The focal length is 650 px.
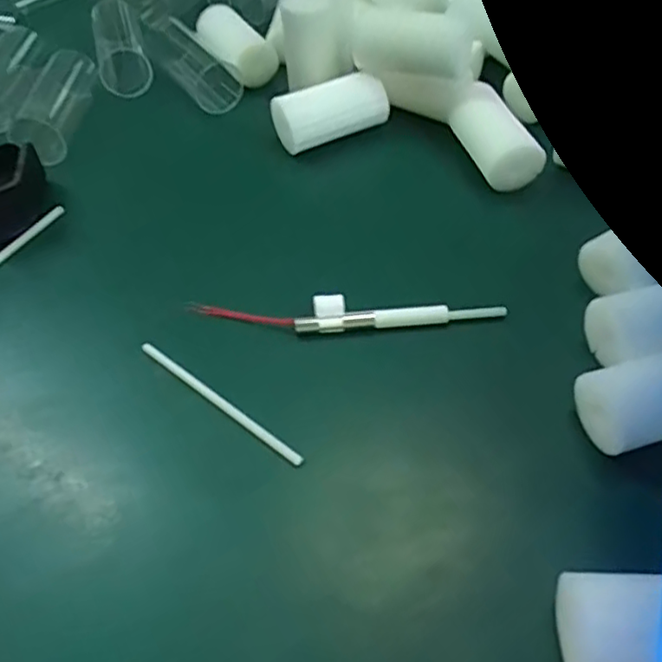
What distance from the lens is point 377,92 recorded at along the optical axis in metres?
0.242

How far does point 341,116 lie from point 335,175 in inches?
1.10

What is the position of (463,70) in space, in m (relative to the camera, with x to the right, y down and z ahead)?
(0.048, -0.094, 0.233)

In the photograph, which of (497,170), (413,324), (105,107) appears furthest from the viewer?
(105,107)

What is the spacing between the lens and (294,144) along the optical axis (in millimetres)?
237

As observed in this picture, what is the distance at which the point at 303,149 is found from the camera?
24.3 centimetres

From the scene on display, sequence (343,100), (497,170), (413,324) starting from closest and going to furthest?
(413,324) < (497,170) < (343,100)

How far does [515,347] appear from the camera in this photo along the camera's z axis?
194 mm

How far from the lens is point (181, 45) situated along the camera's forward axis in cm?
29.0

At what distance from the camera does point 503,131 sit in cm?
21.6

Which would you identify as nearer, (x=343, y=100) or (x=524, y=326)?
(x=524, y=326)

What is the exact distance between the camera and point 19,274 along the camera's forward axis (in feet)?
0.737

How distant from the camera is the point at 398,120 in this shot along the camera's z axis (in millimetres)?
251

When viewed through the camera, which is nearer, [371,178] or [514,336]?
[514,336]

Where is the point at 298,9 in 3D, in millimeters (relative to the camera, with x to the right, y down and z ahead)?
(-12, -121, 243)

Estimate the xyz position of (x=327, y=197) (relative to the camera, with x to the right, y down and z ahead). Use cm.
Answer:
(-0.1, -5.6, 27.1)

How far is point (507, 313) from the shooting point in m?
0.191

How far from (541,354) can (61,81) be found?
0.214 metres

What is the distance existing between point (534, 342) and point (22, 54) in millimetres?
250

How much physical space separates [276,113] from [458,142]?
0.069m

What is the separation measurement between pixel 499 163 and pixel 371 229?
75mm

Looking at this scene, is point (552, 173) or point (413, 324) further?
point (552, 173)

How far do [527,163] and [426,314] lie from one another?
0.235 ft
